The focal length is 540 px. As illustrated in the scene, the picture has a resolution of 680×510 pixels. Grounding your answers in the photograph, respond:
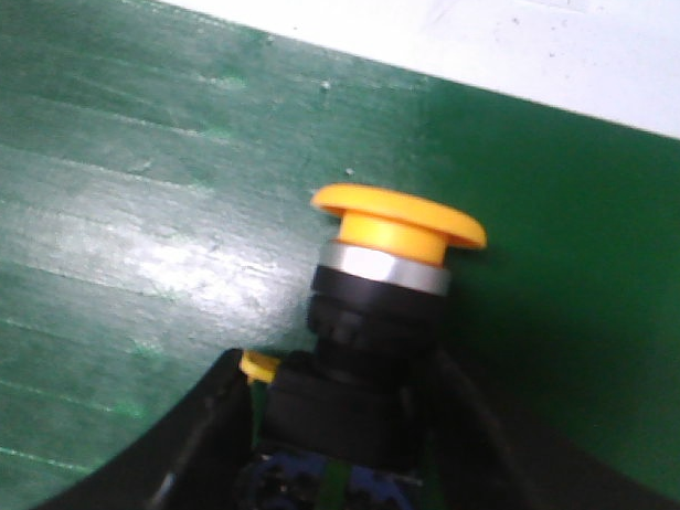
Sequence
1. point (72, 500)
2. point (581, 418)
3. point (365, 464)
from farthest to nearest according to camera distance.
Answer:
point (581, 418)
point (365, 464)
point (72, 500)

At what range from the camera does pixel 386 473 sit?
0.099 meters

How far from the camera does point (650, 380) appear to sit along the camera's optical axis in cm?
13.5

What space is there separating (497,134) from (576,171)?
0.87 inches

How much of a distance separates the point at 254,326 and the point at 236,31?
79 millimetres

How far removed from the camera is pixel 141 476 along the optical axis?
7.1 centimetres

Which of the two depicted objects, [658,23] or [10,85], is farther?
[658,23]

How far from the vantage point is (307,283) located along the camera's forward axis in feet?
0.458

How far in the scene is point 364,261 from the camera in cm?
10.5

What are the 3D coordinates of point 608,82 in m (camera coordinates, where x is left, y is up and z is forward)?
(-0.107, 0.069, 0.217)

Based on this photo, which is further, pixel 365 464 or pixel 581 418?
pixel 581 418

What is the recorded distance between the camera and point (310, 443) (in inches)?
3.86

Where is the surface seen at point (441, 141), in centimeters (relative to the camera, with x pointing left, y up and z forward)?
(-2.6, 3.0, 14.2)

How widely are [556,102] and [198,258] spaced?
157 mm

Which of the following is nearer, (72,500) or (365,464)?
(72,500)

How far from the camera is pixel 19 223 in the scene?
0.143m

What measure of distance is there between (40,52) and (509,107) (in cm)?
12.7

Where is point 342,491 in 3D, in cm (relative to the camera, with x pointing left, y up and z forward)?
(0.0, -4.2, 9.8)

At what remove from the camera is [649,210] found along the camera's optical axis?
0.456ft

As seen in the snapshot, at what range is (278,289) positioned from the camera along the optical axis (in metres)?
0.140

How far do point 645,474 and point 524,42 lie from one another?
16.3 centimetres

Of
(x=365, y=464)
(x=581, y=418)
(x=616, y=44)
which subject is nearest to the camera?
(x=365, y=464)

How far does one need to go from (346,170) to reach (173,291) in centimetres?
5.4
